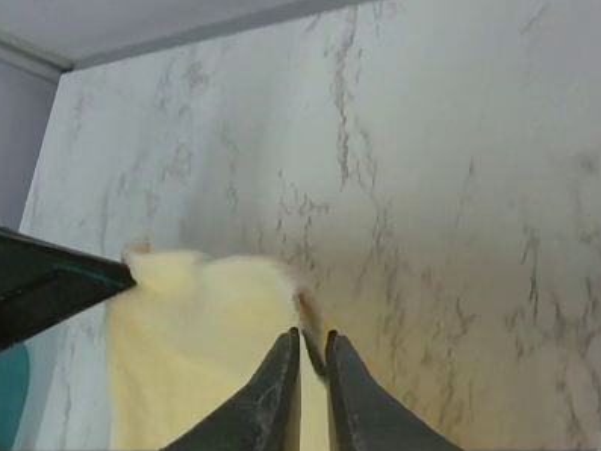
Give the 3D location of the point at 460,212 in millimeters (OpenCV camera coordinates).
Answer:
(69, -5, 252)

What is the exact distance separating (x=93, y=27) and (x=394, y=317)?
449mm

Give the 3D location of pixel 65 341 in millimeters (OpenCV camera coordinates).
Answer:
(-206, 102, 520)

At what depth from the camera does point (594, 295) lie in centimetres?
20.2

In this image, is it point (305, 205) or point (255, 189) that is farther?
point (255, 189)

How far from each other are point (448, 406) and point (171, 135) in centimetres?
31.6

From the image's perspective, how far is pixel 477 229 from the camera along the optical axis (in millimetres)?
244

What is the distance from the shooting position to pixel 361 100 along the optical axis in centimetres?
31.6

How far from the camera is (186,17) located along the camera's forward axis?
47.7 centimetres

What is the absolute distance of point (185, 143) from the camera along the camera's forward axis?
44.6 cm

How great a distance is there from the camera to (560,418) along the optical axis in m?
0.199

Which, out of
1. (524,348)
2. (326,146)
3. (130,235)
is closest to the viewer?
(524,348)

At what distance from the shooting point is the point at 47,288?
0.310m

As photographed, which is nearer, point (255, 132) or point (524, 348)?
point (524, 348)

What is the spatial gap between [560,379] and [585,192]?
6.8 cm

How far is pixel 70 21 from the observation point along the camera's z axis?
1.872 ft

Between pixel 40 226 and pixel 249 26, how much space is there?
0.351 meters

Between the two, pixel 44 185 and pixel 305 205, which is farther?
pixel 44 185

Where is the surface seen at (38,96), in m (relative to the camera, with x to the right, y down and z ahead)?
(-0.321, -0.158, 0.748)

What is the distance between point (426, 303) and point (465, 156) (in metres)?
0.066

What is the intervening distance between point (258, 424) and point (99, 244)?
18.04 inches

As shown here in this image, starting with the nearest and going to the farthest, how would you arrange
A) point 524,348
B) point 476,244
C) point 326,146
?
point 524,348 < point 476,244 < point 326,146

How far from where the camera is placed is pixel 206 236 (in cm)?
39.5
